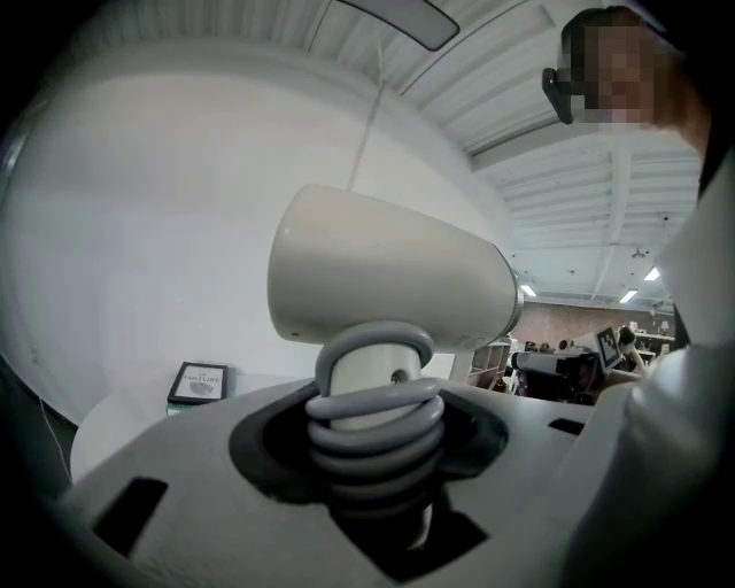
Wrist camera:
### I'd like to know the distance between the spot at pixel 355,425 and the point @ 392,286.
6 cm

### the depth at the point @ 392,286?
8 cm

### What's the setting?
Large white-walled indoor workspace

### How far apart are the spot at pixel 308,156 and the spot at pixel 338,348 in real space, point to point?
87 cm

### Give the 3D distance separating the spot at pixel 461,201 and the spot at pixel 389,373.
148 cm

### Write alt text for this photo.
A fisheye view of a pale cylindrical device with a tube coiled around its base, with a person at the upper right.

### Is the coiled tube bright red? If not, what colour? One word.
Grey

